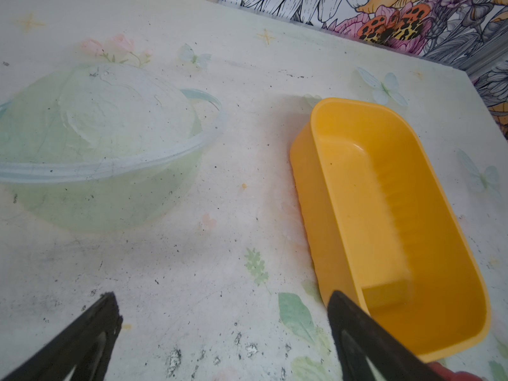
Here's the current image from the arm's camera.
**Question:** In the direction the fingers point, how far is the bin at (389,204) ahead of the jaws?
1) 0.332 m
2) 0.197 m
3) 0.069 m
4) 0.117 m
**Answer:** 2) 0.197 m

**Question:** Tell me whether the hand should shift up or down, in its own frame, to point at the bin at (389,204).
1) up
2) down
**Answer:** 2) down

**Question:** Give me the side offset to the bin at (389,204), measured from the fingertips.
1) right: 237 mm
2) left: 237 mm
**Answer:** 1) right: 237 mm

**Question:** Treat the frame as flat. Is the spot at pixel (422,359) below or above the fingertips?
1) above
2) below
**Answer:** 2) below

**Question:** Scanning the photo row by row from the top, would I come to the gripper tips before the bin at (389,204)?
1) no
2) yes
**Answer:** 1) no

